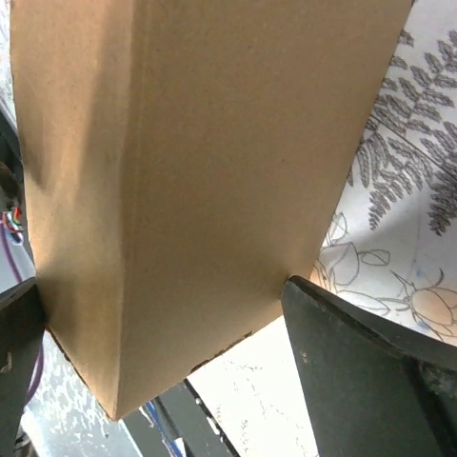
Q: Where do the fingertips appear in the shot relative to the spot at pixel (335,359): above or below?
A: Above.
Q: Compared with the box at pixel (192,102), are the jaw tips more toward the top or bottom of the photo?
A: Bottom.
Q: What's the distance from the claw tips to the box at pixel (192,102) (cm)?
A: 8.6 centimetres.
